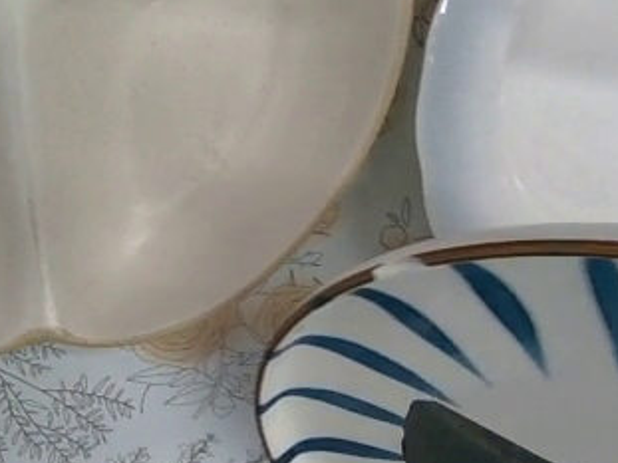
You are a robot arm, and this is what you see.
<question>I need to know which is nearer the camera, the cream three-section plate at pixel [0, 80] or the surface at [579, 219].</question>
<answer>That would be the cream three-section plate at pixel [0, 80].</answer>
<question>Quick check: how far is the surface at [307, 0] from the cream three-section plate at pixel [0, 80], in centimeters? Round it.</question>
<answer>They're about 9 cm apart.</answer>
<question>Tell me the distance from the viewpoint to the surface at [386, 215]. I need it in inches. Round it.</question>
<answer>That's 11 in.</answer>
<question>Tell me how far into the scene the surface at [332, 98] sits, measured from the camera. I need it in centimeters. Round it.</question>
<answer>Close to 23 cm.</answer>
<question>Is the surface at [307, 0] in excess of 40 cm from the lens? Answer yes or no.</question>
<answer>No.</answer>
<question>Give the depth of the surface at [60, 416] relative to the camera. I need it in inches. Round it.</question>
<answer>Estimated at 10 in.</answer>
